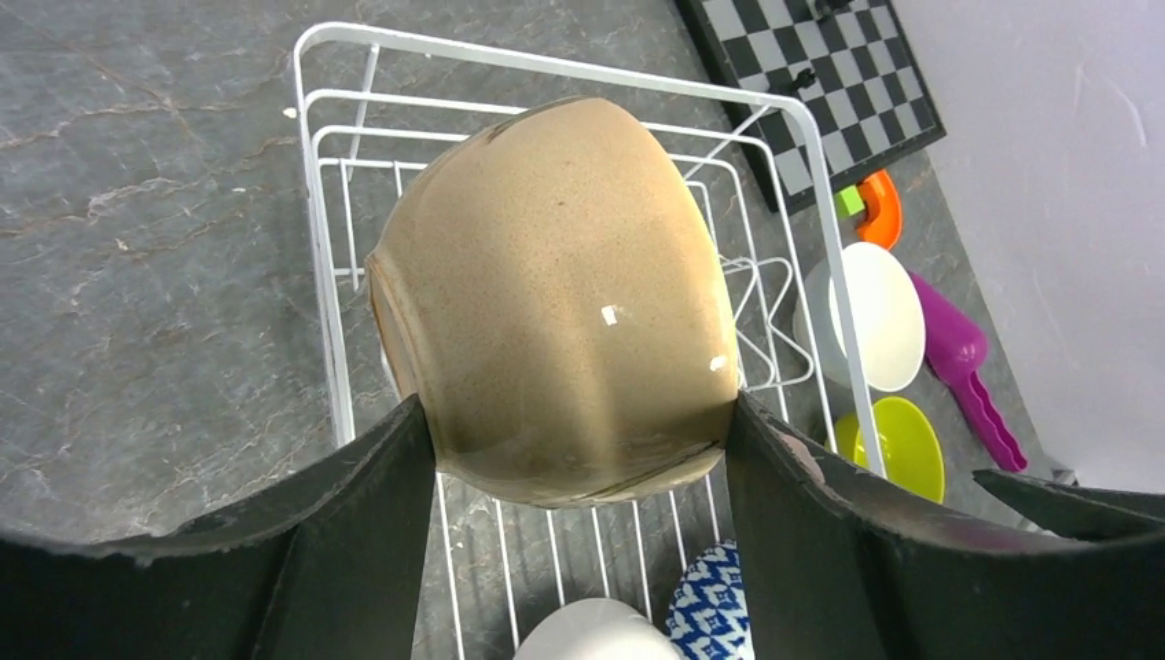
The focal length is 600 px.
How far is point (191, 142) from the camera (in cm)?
30.6
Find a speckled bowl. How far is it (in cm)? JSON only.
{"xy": [551, 308], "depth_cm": 12.1}
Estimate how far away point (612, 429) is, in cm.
12.5
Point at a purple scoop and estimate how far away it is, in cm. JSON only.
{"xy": [956, 340], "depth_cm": 57.1}
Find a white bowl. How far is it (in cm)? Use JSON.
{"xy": [884, 296], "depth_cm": 49.0}
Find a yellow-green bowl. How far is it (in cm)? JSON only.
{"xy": [911, 453], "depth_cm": 50.1}
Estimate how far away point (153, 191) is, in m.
0.293
